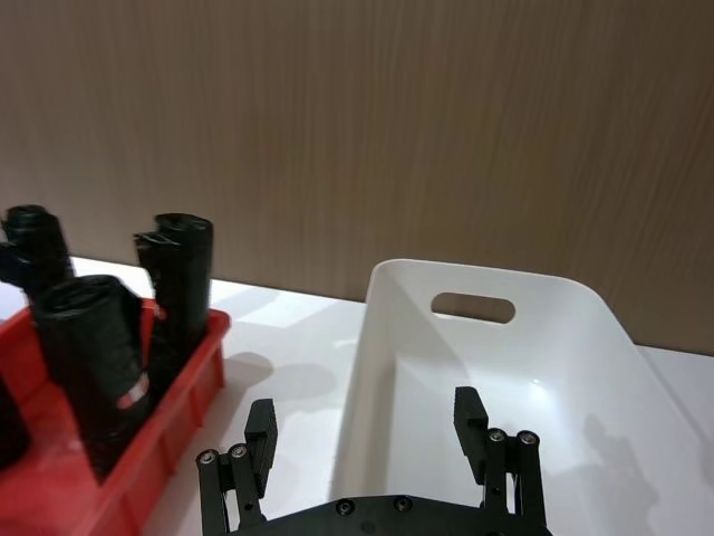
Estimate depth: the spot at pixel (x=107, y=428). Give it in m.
0.271 m
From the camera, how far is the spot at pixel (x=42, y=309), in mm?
232 mm
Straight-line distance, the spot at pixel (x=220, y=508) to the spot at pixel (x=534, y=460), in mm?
93 mm
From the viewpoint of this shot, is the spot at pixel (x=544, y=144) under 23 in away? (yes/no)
yes
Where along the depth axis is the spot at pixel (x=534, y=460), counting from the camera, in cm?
13.3 cm
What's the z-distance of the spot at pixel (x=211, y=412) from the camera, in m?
0.386 m
